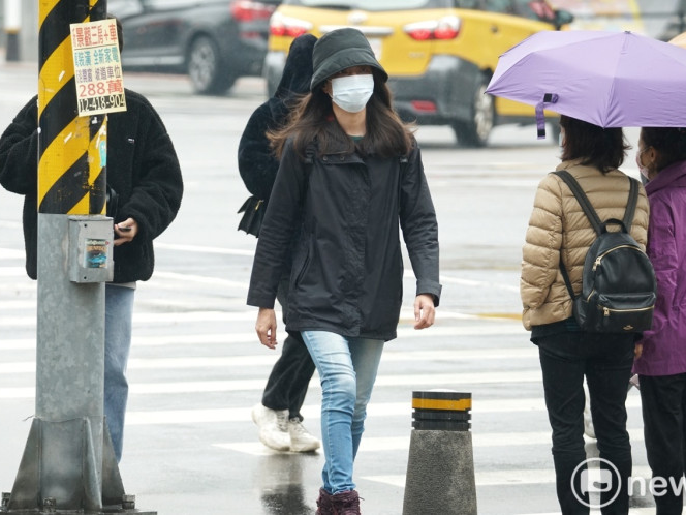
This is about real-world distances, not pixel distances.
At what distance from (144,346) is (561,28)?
27343mm

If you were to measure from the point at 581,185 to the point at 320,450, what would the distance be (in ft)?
14.4

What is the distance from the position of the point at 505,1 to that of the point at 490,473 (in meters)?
32.3

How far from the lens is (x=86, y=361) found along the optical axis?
12.5 metres

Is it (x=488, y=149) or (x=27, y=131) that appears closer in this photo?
(x=27, y=131)

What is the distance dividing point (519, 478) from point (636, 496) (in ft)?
2.65

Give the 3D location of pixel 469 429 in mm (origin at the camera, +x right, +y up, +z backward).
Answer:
(491, -667, -13420)

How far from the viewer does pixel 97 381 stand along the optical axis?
12.6 meters

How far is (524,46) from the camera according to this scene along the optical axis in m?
13.5

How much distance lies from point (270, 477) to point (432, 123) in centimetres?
3082

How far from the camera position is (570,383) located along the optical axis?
12.5 metres

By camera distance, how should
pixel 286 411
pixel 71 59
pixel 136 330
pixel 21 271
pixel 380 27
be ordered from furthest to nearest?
pixel 380 27 → pixel 21 271 → pixel 136 330 → pixel 286 411 → pixel 71 59

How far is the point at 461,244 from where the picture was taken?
104 ft

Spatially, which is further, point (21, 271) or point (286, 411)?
point (21, 271)

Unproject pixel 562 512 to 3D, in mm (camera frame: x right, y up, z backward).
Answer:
(822, -953, -12958)

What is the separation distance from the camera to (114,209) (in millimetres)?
13504

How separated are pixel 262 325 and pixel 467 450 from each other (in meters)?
0.97

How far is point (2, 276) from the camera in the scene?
27823mm

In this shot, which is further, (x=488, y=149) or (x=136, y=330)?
(x=488, y=149)

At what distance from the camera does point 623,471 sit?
12.7 m

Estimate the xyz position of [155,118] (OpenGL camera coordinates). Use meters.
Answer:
(-0.75, 0.56, -13.87)

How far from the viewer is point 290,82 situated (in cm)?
1554

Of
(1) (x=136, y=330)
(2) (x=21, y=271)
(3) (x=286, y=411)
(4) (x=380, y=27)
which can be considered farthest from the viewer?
(4) (x=380, y=27)
